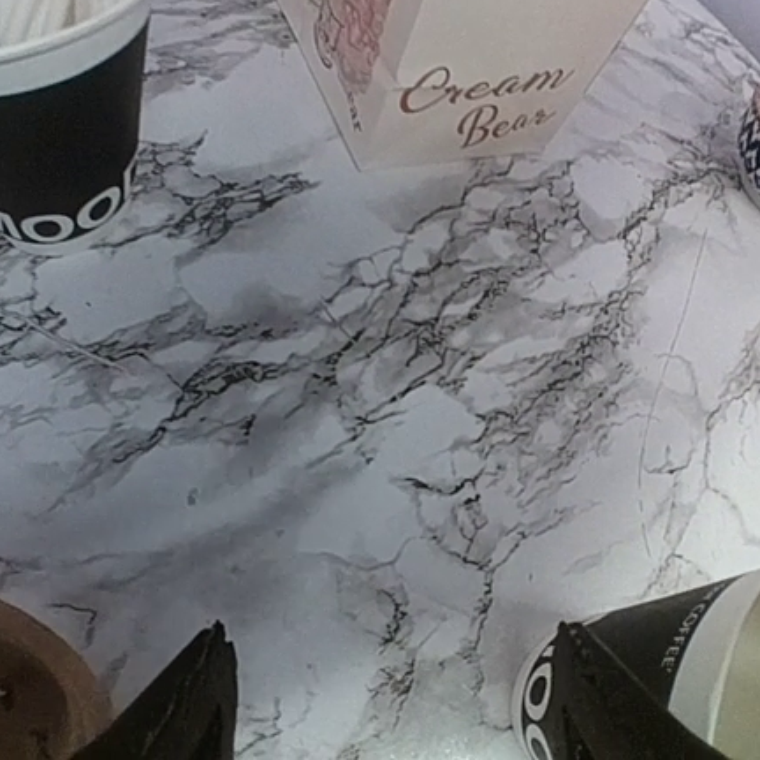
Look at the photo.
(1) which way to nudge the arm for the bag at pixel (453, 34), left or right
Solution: right
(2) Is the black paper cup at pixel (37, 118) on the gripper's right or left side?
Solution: left
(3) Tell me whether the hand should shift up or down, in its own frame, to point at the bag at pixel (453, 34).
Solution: up
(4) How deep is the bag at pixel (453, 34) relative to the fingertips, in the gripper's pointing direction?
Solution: about 168 millimetres
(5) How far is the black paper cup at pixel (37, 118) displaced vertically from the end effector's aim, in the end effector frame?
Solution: up 88 millimetres
